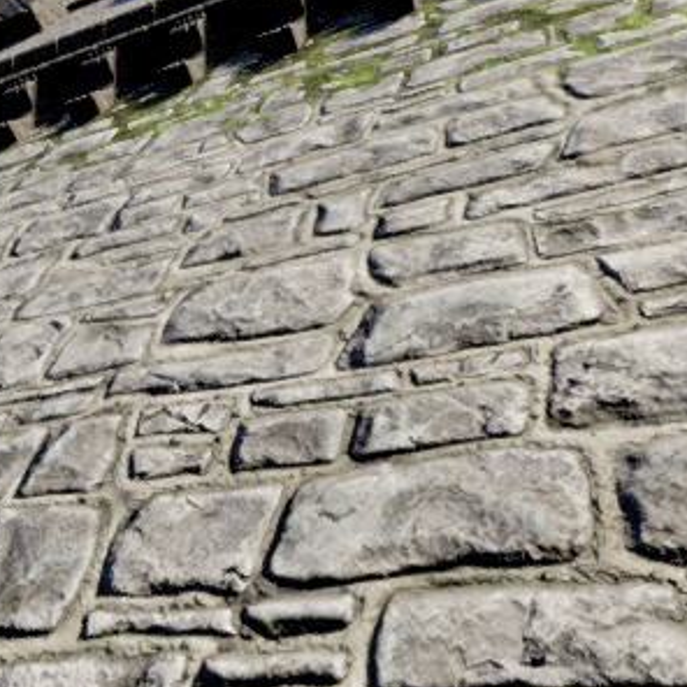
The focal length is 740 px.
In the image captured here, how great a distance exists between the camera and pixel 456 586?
5.82 feet

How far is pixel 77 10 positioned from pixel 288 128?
6.71 m

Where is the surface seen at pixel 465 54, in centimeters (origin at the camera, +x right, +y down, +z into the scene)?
(74, -178, 491)

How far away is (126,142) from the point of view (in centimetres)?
599

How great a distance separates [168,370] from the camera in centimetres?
301

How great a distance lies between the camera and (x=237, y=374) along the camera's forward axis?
9.25 ft

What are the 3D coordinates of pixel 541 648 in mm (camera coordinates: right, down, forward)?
(428, 667, 1581)

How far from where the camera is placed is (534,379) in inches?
90.0

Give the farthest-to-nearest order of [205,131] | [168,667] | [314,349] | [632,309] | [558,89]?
[205,131]
[558,89]
[314,349]
[632,309]
[168,667]

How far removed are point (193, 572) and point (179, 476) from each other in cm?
44

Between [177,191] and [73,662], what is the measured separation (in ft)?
10.9

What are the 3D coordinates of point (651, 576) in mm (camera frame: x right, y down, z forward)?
(679, 523, 1647)

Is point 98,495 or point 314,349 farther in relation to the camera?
point 314,349

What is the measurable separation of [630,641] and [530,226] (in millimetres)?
1821

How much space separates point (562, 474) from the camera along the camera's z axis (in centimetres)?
196

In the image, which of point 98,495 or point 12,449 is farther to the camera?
point 12,449

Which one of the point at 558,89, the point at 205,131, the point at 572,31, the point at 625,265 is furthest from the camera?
the point at 205,131

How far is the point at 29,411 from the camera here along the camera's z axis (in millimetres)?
3100

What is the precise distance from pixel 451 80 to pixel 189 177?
1.70 metres

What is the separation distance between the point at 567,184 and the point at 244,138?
8.42 feet

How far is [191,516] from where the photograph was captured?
2.26 meters

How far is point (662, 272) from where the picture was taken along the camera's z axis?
2.51m

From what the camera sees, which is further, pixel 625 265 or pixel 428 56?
pixel 428 56
